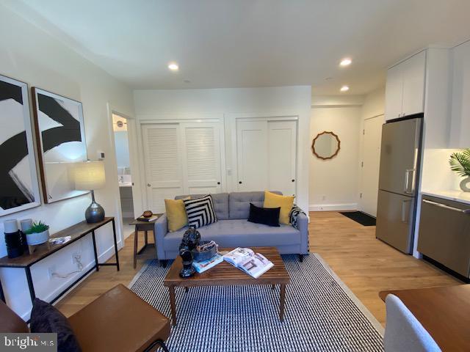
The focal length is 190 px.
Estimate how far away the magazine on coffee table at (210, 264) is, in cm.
172.1
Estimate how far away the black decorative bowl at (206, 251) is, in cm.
174.8
